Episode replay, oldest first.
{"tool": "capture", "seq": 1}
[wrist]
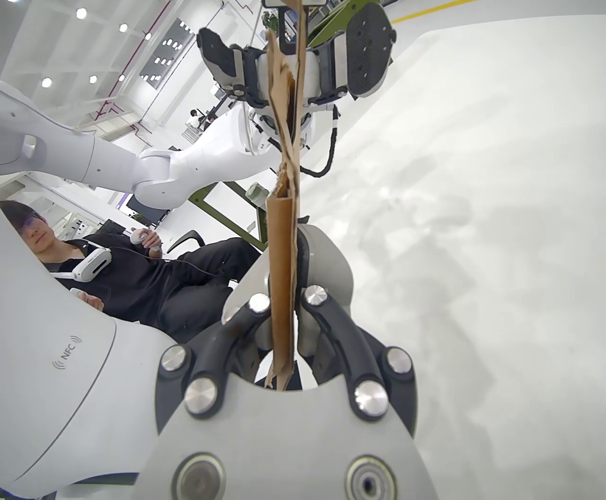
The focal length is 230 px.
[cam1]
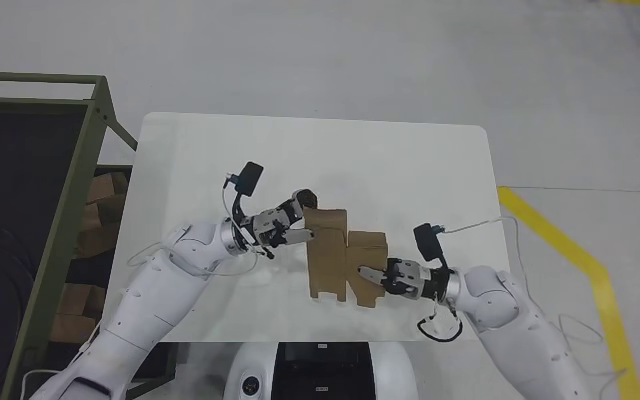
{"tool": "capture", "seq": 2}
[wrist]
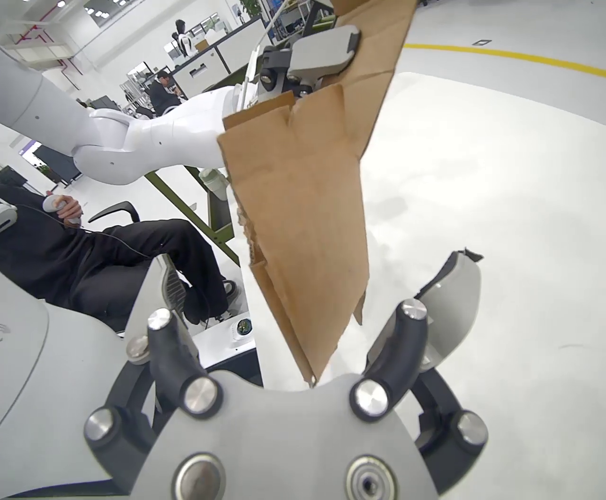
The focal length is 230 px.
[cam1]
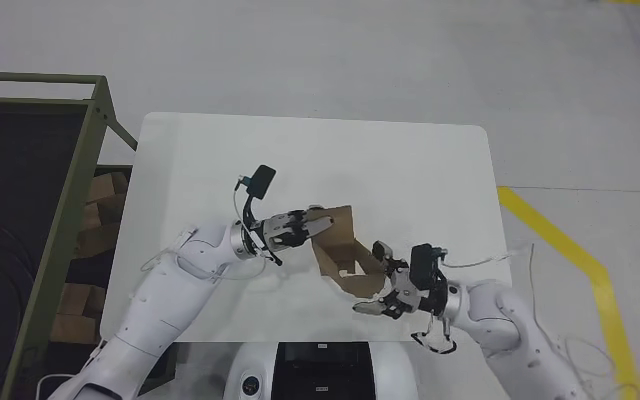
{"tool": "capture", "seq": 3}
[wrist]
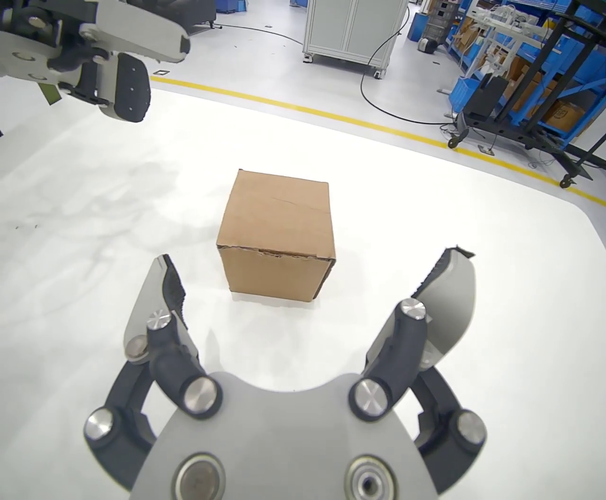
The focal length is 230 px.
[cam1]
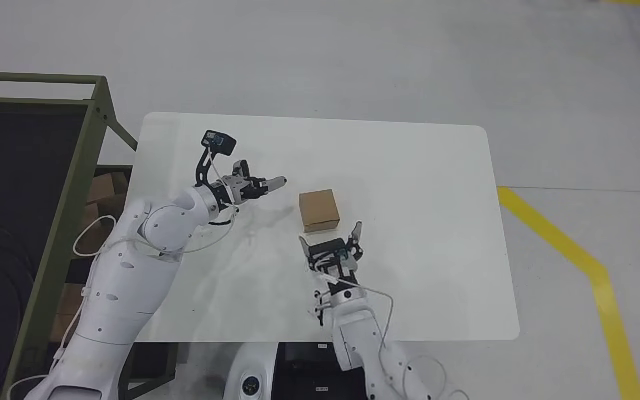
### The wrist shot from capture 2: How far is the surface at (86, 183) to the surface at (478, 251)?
The straight-line distance between the surface at (86, 183) and the surface at (478, 251) is 5.509 m.

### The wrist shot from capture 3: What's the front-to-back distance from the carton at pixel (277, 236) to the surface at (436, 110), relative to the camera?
The additional distance from the camera to the surface at (436, 110), beyond the carton at pixel (277, 236), is 1.937 m.

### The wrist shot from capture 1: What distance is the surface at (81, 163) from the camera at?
Measured from the camera, the surface at (81, 163) is 0.378 m away.

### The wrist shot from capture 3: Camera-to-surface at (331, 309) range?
Relative to the camera, the surface at (331, 309) sits at a depth of 0.222 m.

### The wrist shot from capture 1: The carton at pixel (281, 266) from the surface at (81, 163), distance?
The Euclidean distance from the carton at pixel (281, 266) to the surface at (81, 163) measures 0.483 m.

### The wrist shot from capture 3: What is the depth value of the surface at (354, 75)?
The distance from the camera to the surface at (354, 75) is 2.388 m.

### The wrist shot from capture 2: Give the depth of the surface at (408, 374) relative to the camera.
The distance between the camera and the surface at (408, 374) comes out to 0.061 m.

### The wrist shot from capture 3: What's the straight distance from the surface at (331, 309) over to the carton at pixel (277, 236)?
A string stretched from the surface at (331, 309) to the carton at pixel (277, 236) would measure 0.104 m.

